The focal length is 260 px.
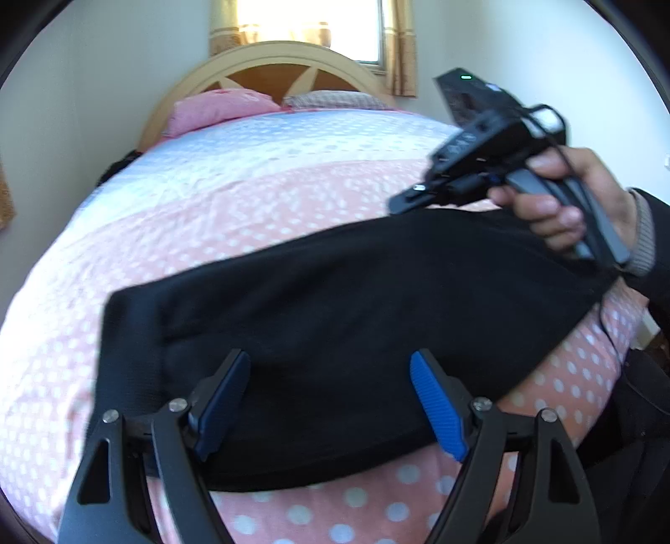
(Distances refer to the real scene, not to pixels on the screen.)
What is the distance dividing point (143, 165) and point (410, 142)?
82.3 cm

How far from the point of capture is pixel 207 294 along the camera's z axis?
0.143 metres

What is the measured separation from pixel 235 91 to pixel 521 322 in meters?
1.565

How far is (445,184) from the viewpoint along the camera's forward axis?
7.43 inches

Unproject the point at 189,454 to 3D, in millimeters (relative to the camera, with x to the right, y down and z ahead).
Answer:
(-36, 45, 50)

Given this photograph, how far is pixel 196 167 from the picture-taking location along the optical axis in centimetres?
43.7

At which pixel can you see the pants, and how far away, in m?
(335, 301), 0.149 m

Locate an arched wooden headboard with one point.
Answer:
(268, 63)

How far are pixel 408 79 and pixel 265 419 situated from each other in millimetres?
2281

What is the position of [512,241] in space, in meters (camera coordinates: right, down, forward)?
(0.168, -0.040, 0.186)

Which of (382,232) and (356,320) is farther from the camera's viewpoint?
(382,232)

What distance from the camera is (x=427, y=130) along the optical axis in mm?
735

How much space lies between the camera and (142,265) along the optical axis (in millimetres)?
203

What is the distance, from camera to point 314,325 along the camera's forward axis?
5.47 inches

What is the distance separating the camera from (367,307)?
14.6cm

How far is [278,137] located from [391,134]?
311mm

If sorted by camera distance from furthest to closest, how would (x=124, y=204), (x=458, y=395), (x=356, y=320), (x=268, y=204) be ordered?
(x=124, y=204)
(x=268, y=204)
(x=356, y=320)
(x=458, y=395)

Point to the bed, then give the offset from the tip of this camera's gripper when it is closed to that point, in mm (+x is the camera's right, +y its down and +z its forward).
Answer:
(235, 201), offset (-114, -139, 161)

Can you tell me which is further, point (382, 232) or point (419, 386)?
point (382, 232)

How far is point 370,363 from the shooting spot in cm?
12.3
